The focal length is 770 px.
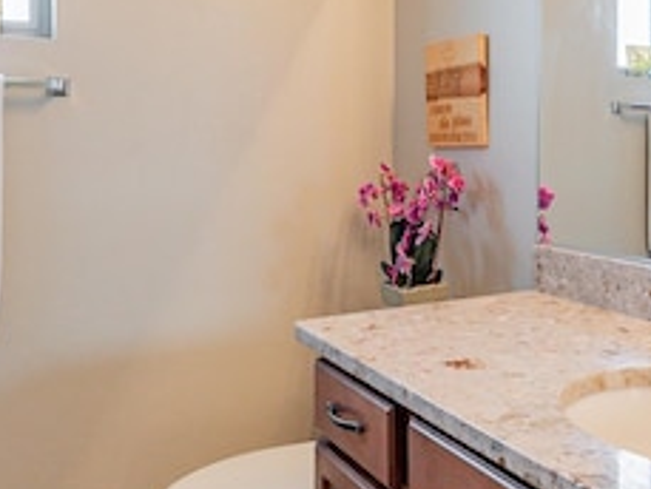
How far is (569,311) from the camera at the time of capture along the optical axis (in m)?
1.58

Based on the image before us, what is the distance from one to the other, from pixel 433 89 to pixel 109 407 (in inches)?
47.3

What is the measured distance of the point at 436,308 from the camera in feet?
5.47

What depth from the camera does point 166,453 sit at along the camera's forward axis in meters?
2.34

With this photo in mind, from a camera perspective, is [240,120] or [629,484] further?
[240,120]

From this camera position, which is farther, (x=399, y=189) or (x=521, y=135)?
(x=399, y=189)

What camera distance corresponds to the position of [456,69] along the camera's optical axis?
2.05m

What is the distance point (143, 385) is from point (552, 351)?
1320 millimetres

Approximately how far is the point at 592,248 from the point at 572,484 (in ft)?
3.06

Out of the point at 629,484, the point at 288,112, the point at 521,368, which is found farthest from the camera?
the point at 288,112

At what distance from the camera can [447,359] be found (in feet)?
4.22

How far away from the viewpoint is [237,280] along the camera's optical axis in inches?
91.9

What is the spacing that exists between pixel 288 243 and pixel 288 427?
1.79 feet

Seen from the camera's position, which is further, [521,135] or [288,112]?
[288,112]

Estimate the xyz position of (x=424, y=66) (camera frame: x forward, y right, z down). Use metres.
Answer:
(2.22, 0.30, -0.53)

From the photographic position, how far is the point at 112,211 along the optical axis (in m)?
2.22

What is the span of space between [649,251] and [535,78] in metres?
0.51

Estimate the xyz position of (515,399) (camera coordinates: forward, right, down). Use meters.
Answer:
(1.07, 0.27, 0.21)

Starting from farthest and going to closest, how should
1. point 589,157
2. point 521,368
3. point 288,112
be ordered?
1. point 288,112
2. point 589,157
3. point 521,368

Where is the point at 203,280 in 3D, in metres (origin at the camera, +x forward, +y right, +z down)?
(2.31, -0.31, 0.08)

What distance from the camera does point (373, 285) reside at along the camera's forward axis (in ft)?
8.17

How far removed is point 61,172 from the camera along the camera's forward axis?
2163 mm

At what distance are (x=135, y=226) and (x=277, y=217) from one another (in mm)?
375
